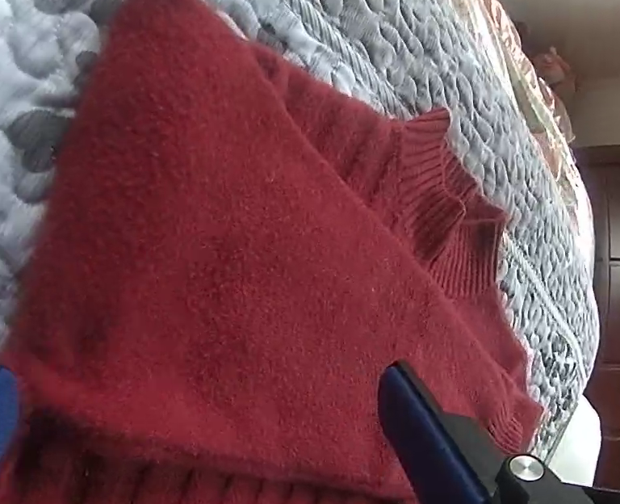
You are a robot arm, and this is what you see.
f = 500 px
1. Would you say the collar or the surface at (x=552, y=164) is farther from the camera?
the surface at (x=552, y=164)
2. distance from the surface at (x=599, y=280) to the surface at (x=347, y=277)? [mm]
1470 mm
